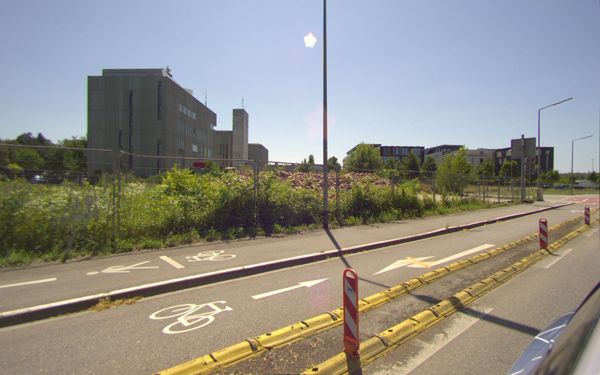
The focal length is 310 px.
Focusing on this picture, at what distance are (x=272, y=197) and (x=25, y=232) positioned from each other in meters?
5.68

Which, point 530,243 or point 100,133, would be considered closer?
point 530,243

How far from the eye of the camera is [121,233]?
21.8 feet

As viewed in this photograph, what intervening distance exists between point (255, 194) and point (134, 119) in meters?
70.6

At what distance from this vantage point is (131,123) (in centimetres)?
6858

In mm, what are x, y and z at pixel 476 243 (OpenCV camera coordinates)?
(4787, 1525, 8242)

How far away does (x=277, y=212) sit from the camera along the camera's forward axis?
9.36 m

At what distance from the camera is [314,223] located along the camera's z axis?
9764 millimetres

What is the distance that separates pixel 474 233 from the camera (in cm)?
1007

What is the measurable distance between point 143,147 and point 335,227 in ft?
226

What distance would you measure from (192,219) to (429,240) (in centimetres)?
649

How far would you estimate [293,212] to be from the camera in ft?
31.4

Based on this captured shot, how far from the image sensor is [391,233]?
9.22m

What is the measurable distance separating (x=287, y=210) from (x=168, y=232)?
3.62 metres

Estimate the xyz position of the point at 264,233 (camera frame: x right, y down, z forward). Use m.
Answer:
(-0.84, 1.28, 8.32)

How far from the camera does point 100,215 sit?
6.90 metres

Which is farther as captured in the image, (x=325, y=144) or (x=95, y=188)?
(x=325, y=144)

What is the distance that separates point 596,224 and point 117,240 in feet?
53.5

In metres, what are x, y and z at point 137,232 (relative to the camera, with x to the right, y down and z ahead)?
(-3.54, 1.04, 6.95)

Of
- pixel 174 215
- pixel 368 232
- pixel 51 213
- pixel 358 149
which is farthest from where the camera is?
pixel 358 149

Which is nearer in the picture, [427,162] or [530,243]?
[530,243]

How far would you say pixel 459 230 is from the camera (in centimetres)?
1091

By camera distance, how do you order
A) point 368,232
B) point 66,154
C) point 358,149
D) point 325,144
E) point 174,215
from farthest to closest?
point 66,154 > point 358,149 > point 325,144 > point 368,232 > point 174,215
